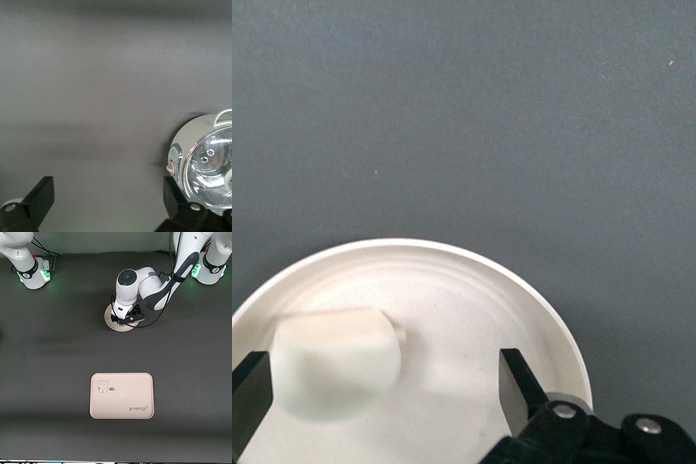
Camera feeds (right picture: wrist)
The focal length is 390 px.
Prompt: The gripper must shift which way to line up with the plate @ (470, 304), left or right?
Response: right

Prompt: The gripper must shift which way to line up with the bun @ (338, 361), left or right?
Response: left

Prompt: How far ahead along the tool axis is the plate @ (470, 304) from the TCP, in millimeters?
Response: 46 millimeters

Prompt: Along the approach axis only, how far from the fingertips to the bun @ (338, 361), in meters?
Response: 0.036 meters

